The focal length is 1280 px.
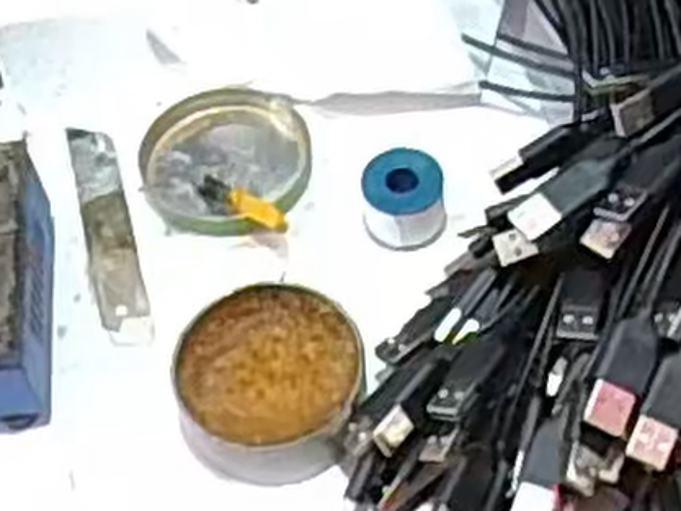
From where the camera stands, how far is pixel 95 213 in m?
0.496

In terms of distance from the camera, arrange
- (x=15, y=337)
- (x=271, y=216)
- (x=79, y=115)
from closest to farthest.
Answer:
1. (x=15, y=337)
2. (x=271, y=216)
3. (x=79, y=115)

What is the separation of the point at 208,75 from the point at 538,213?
0.186 meters

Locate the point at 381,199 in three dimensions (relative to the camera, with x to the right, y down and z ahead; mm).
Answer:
(15, -21, 471)

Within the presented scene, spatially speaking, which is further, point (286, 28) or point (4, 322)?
point (286, 28)

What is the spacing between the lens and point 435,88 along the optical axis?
501 millimetres

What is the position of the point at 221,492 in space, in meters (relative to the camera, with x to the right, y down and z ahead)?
(-0.040, 0.079, 0.427)

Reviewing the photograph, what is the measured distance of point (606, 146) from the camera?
15.76 inches

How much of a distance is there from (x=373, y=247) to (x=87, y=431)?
122 millimetres

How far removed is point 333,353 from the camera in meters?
0.430

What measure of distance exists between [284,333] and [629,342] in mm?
131

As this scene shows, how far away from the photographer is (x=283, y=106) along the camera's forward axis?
511 mm

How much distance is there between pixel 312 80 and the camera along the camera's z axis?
0.511m

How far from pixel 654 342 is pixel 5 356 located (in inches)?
8.07

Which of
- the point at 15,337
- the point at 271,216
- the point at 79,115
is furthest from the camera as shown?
the point at 79,115

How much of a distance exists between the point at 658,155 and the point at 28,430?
23.3 cm

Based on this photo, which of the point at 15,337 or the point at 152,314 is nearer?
the point at 15,337

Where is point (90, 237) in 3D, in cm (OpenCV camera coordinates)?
(-9.5, -0.7, 48.9)

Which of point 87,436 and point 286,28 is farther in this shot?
point 286,28

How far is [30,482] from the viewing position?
0.441 metres

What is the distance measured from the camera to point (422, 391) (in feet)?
1.301

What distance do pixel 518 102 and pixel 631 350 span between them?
0.179 m

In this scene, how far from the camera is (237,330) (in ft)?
1.454
